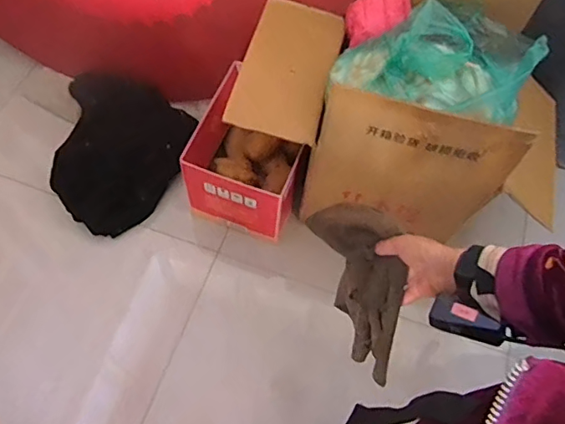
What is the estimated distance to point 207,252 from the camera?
1.43 m

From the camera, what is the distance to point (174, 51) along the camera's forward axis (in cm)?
139.3

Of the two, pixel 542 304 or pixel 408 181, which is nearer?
pixel 542 304

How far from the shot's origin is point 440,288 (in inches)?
22.28

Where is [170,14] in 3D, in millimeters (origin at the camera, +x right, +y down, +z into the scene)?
(-290, -513, 1320)

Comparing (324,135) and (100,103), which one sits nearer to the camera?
(324,135)

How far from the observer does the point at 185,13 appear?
131.2cm

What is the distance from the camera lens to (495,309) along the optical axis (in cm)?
49.2

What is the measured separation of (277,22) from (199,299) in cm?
75.3

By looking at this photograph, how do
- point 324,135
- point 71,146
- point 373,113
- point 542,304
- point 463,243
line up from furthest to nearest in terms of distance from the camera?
point 463,243 → point 71,146 → point 324,135 → point 373,113 → point 542,304

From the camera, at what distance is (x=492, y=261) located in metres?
0.50

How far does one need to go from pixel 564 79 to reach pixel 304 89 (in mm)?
780

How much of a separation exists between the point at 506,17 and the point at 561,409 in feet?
3.66

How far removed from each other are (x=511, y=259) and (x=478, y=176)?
562 millimetres

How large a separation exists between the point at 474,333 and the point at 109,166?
1.09 meters

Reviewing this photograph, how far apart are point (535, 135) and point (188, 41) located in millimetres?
901

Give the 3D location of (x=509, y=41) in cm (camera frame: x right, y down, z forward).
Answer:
(48.6, -36.5, 109.5)

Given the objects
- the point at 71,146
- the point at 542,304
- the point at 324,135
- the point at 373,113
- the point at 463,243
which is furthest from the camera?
the point at 463,243

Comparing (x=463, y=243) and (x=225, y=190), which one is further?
(x=463, y=243)

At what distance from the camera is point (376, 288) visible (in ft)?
2.04

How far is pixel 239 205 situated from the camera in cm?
126.4

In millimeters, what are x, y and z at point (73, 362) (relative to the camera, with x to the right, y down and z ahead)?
(-576, 413, 1412)

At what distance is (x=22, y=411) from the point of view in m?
1.35
